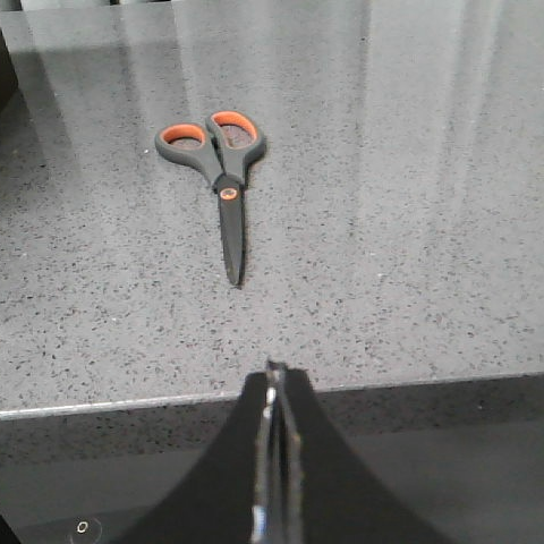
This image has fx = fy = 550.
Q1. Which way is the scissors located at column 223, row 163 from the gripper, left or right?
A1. left

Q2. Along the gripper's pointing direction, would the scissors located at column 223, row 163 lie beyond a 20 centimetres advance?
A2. Yep.

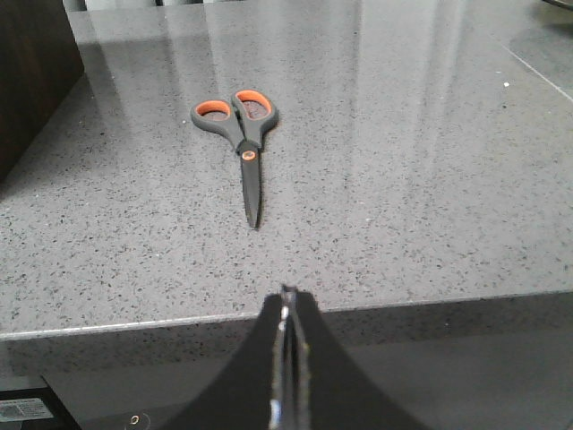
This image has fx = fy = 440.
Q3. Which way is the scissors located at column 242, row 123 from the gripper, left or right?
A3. left

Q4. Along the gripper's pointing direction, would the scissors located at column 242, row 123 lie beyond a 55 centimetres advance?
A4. Nope.

